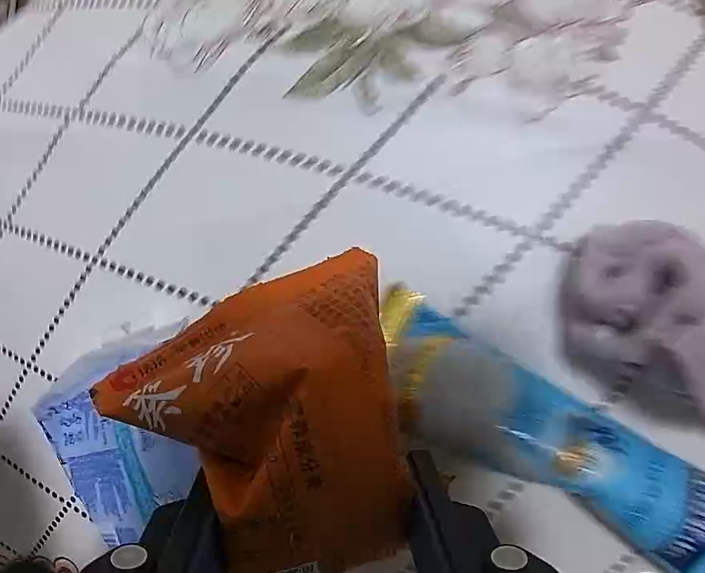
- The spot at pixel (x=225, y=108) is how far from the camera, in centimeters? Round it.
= 17
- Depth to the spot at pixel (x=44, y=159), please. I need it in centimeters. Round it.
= 18
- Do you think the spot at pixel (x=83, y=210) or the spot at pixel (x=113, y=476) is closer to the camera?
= spot at pixel (x=113, y=476)
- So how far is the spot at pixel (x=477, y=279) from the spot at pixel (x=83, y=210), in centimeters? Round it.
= 15
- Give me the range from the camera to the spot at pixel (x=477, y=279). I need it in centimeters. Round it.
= 15
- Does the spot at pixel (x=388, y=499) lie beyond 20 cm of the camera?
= no
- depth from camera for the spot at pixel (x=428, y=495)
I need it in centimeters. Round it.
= 9
